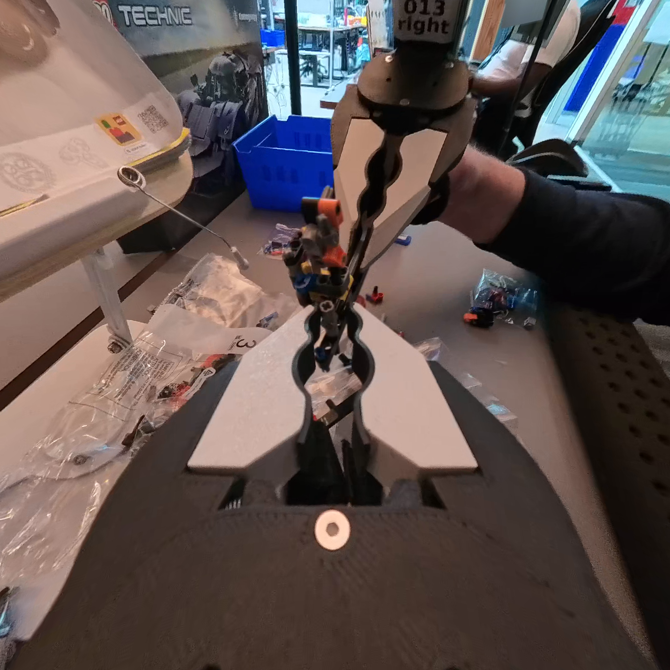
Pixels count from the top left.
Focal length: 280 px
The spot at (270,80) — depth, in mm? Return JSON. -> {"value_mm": 3507}
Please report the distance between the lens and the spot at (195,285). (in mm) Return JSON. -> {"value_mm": 335}
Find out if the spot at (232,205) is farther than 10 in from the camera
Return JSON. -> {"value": true}
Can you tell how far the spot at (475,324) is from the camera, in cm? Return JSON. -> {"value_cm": 33.5}
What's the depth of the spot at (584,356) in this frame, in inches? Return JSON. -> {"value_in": 11.1}
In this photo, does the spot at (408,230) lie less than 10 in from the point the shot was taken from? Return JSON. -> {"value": false}
